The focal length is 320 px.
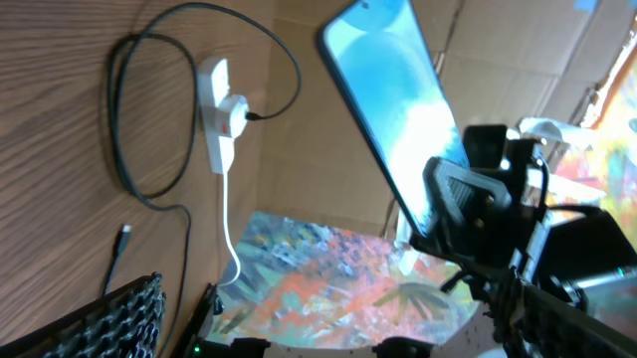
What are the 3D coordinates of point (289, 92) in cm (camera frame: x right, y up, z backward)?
(-8.5, 24.5, -91.3)

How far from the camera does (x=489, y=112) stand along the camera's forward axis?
889 mm

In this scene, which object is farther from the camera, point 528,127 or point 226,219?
point 528,127

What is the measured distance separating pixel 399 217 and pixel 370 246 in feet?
0.535

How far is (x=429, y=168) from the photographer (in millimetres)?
220

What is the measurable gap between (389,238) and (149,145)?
90.9 centimetres

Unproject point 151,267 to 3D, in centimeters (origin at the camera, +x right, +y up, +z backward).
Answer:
(-21.9, -11.4, -42.1)

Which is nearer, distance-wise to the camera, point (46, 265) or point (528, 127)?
point (46, 265)

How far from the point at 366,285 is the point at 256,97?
0.833 m

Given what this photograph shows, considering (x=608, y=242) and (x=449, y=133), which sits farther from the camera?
(x=608, y=242)

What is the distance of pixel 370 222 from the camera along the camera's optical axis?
109.6 centimetres

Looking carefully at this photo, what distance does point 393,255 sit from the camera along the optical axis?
3.849ft

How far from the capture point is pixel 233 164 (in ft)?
2.325

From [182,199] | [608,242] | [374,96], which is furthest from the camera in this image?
[182,199]

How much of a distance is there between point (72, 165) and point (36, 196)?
3.5 cm

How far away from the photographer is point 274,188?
1053 mm

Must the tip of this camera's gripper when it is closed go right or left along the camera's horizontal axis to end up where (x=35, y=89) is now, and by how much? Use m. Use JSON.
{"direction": "left", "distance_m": 0.185}

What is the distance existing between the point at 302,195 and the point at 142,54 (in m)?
0.777

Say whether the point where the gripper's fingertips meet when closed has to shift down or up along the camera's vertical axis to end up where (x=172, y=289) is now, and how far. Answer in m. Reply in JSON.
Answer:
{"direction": "down", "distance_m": 0.140}

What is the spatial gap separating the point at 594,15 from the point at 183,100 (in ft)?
3.081

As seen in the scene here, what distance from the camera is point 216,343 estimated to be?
23.66 inches

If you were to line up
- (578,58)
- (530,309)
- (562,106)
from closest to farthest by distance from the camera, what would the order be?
(530,309) → (578,58) → (562,106)

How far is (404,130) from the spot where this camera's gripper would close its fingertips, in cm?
13.5

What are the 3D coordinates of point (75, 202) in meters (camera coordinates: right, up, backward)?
(-0.202, -0.019, -0.264)

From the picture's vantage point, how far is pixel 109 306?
66 mm

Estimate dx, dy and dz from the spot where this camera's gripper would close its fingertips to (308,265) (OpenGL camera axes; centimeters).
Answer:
(-4.2, -28.7, -112.4)

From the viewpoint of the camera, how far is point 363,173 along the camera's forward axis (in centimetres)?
101.0
